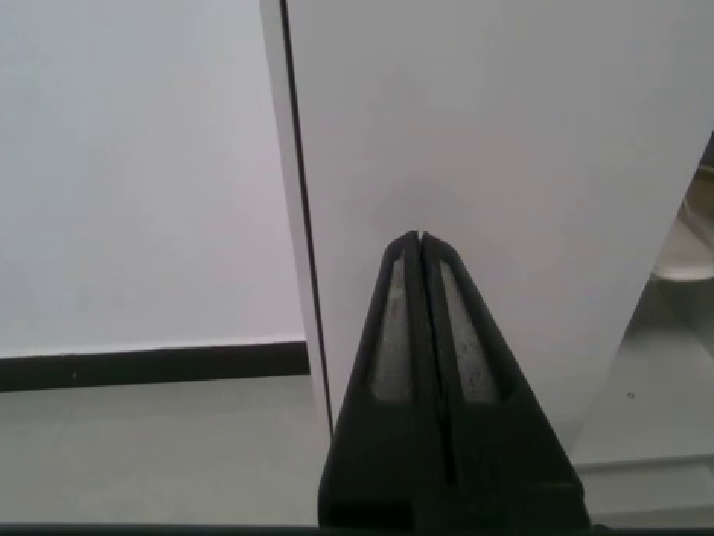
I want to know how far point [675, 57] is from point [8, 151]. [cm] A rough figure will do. Just about 59cm.
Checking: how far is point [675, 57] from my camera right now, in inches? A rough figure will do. It's roughly 9in from the lens.
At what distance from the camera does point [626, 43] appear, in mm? 235mm from the camera.
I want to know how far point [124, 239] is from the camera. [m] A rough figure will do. Looks like 0.60m.
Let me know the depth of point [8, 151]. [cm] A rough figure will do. Around 53cm.
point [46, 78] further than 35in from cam No.
